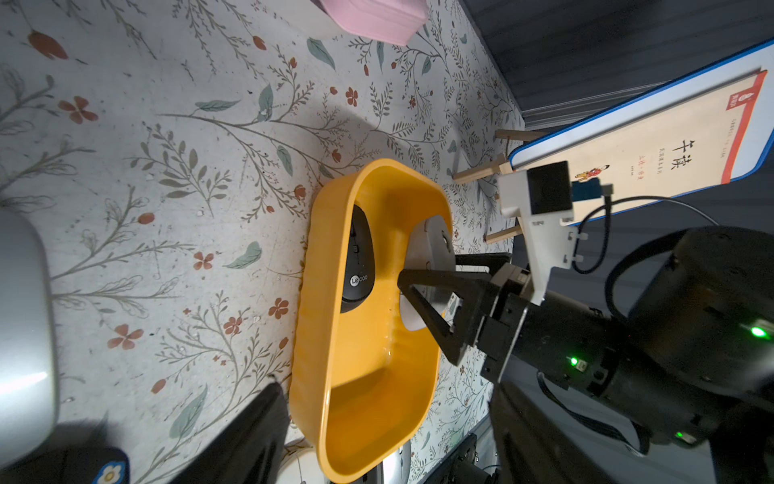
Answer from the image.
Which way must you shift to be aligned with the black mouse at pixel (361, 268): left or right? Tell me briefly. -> Left, judging by the image.
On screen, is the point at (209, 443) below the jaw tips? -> Yes.
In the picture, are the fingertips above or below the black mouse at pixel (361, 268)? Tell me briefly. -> The fingertips appear below the black mouse at pixel (361, 268) in the picture.
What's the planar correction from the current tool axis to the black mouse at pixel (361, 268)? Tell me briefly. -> Go 2.2 cm left and 4.3 cm down.
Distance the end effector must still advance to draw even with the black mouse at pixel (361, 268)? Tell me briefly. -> Close to 14.8 cm.
